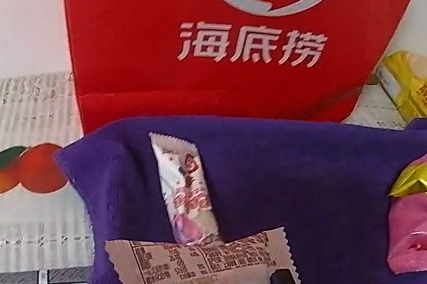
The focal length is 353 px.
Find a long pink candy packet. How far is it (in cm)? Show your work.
Pixel: (186, 195)
Opposite edges: (162, 194), (206, 183)
Size in pixels = sqrt((206 - 162)^2 + (194 - 183)^2) = 45 px
Physical size ≈ 2.8 cm
Distance = focal length * physical size / size in pixels = 353 * 2.8 / 45 = 22.0 cm
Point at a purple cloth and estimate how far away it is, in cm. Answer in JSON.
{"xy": [310, 192], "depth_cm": 24.9}
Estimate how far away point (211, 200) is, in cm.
22.9
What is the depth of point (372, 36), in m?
0.22
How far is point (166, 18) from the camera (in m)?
0.18
